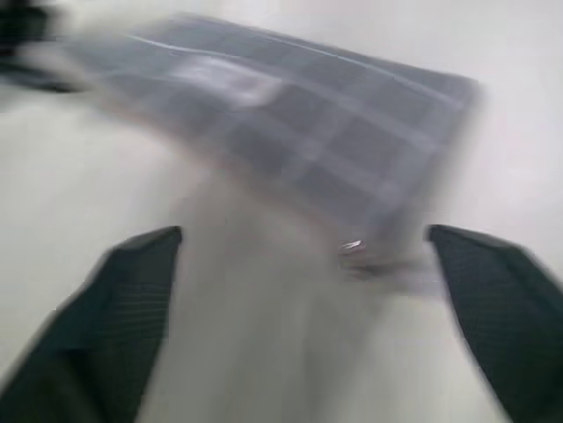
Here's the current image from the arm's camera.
Input: Is pixel (352,348) farther from the camera than pixel (544,310)?
Options: Yes | No
Output: Yes
Input: Is pixel (142,248) farther from the camera than pixel (332,378)?
Options: Yes | No
Output: No
Input: Is pixel (448,83) farther from the camera than pixel (524,257)?
Options: Yes | No
Output: Yes
